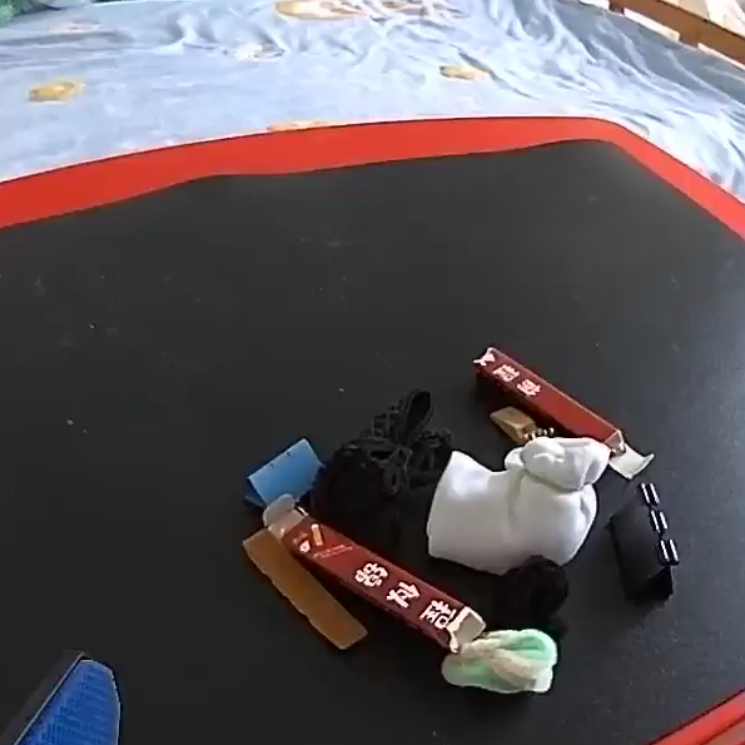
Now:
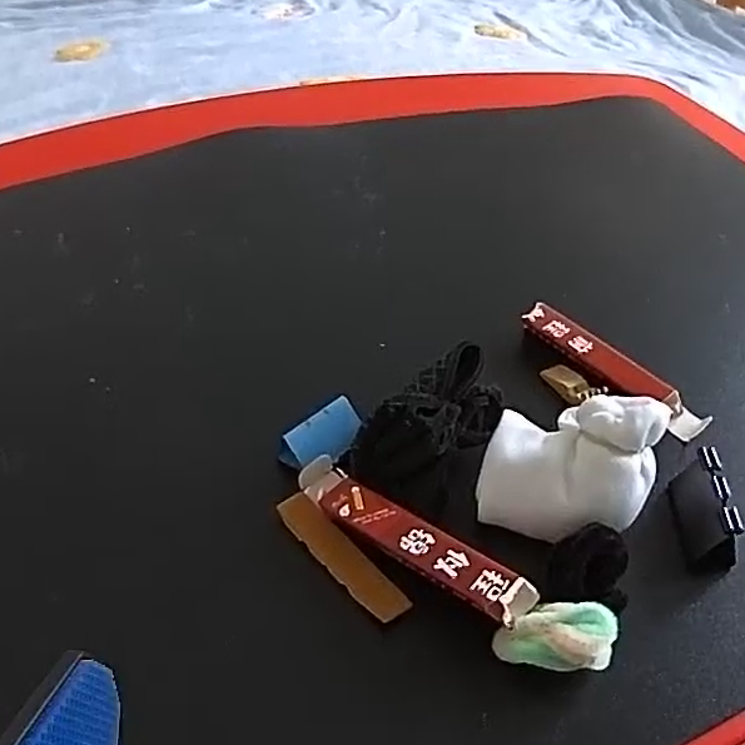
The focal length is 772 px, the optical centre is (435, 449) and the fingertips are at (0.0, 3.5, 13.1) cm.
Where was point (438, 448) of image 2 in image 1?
[391, 488]
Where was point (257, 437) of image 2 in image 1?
[224, 477]
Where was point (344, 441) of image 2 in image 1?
[305, 481]
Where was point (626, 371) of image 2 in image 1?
[571, 412]
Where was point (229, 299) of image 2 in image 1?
[199, 345]
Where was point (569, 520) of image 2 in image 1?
[513, 553]
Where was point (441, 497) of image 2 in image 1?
[395, 533]
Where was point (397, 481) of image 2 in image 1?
[354, 518]
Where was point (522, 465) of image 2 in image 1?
[470, 503]
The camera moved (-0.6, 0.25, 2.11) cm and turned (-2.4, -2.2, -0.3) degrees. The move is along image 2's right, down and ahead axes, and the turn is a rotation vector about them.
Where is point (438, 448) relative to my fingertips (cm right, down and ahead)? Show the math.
Match in image 1: (391, 488)
Lens distortion: too large to triangulate
Depth ≈ 26.2 cm
Right of the camera = (x - centre x) · depth / focal length = (438 - 435) · 26.2 / 772 = 0.1 cm
Down from the camera = (y - centre y) · depth / focal length = (448 - 449) · 26.2 / 772 = 0.0 cm
Offset = (right, down, depth) - fingertips = (0.1, 0.0, 26.2) - (0.0, 3.5, 13.1) = (0.1, -3.5, 13.1) cm
If I closed now, would that point be between the fingertips? no
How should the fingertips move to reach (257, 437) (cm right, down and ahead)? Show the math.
Match in image 1: (224, 477)
Lens distortion: small
Corrected for the turn = (224, 477) rotated by (2.4, 2.2, 0.3) degrees = (256, 444)
Shift in y = 444 - 437 = 7 px, too small to triangulate
Depth ≈ 29.2 cm
Right of the camera ≈ -6.9 cm
Down from the camera ≈ -0.5 cm
Offset = (right, down, depth) - fingertips = (-6.9, -0.5, 29.2) - (0.0, 3.5, 13.1) = (-6.9, -4.0, 16.1) cm
If I closed now, would that point be between the fingertips? no
